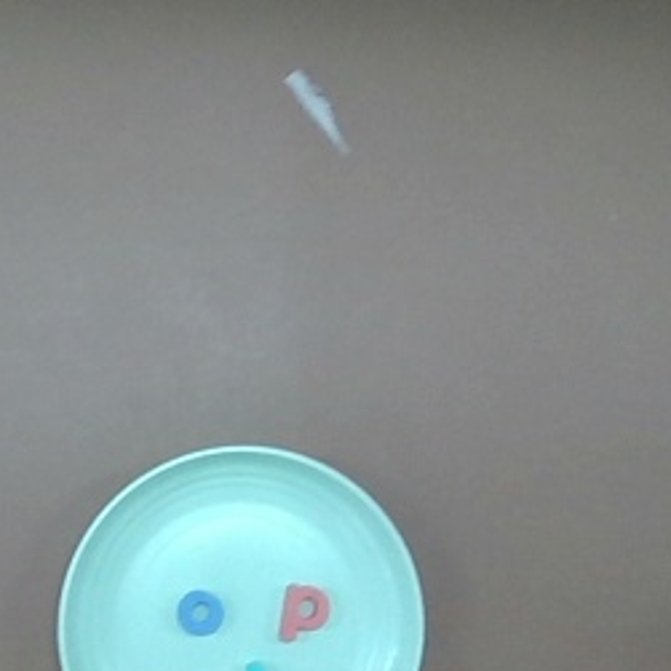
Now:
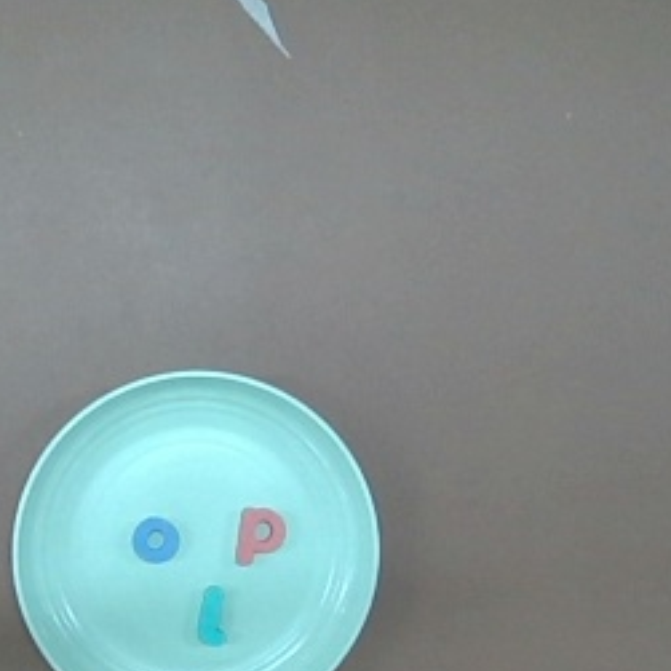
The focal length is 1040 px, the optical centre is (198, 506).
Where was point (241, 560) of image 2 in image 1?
[285, 636]
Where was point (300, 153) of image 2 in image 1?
[355, 243]
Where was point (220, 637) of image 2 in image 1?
out of view
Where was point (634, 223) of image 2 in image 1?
out of view
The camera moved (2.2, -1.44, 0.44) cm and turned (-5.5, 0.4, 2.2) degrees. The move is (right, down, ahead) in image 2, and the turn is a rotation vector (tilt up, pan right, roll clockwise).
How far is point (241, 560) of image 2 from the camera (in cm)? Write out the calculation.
Same point in image 1: (285, 636)
Lens distortion: small
Corrected for the turn = (285, 636) rotated by (5.5, -0.4, -2.2) degrees = (280, 532)
Shift in x = 280 - 241 = 39 px
Pixels from centre = 280 - 198 = 82 px
Depth = (focal length * move right - pixels from centre * move ahead) / shift = (1040 * 2.2 - 82 * 0.44) / 39 = (2288 - 36.08) / 39 = 2251.92 / 39 = 57.7 cm
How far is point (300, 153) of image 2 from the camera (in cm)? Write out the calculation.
Same point in image 1: (355, 243)
Lens distortion: small
Corrected for the turn = (355, 243) rotated by (5.5, -0.4, -2.2) degrees = (340, 128)
Shift in x = 340 - 300 = 40 px
Pixels from centre = 340 - 198 = 142 px
Depth = (focal length * move right - pixels from centre * move ahead) / shift = (1040 * 2.2 - 142 * 0.44) / 40 = (2288 - 62.48) / 40 = 2225.52 / 40 = 55.6 cm
